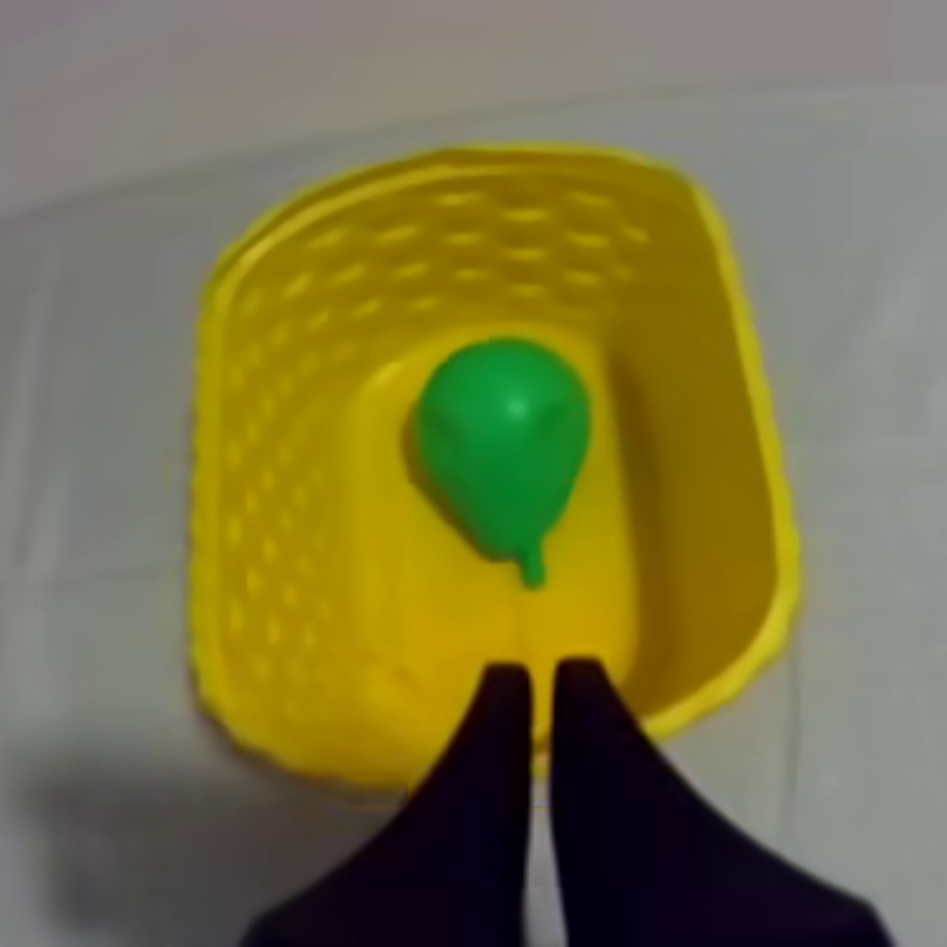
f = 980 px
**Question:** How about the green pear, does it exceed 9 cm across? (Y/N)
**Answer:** N

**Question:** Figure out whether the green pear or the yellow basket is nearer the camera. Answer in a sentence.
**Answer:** It's the yellow basket.

